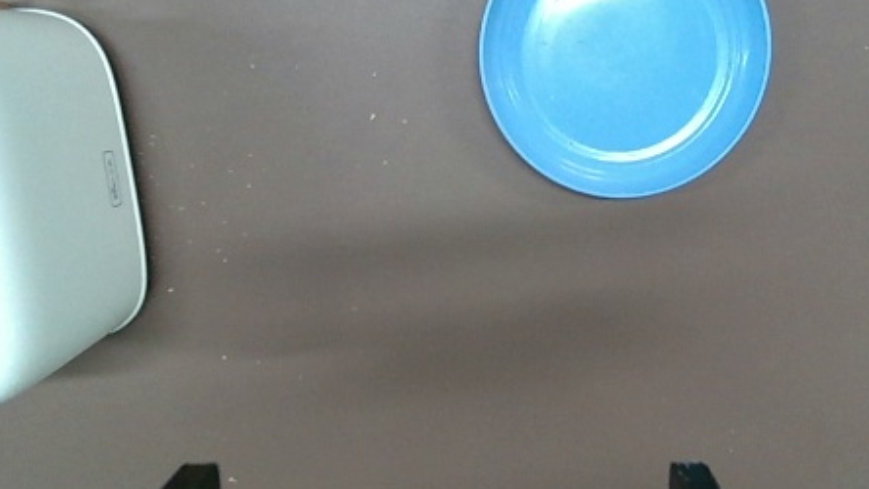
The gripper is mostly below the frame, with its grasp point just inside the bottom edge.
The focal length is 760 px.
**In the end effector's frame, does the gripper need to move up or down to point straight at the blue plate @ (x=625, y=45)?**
Up.

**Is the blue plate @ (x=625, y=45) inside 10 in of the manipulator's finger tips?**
No.

